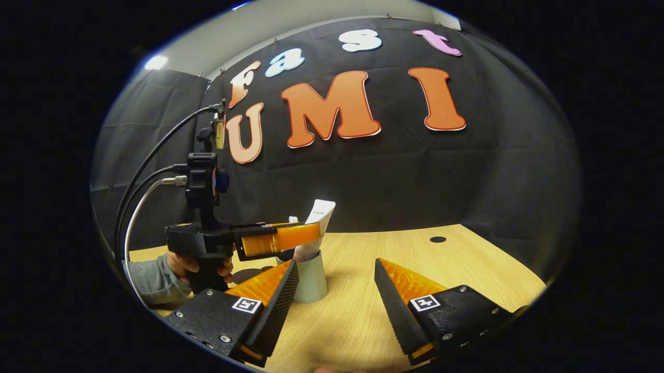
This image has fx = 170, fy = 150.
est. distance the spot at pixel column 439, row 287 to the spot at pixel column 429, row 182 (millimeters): 504
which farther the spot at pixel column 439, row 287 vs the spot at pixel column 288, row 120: spot at pixel column 288, row 120
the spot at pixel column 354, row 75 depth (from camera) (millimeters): 456
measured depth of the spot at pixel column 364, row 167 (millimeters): 558
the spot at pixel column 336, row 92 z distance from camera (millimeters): 499
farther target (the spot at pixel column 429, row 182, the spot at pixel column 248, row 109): spot at pixel column 248, row 109
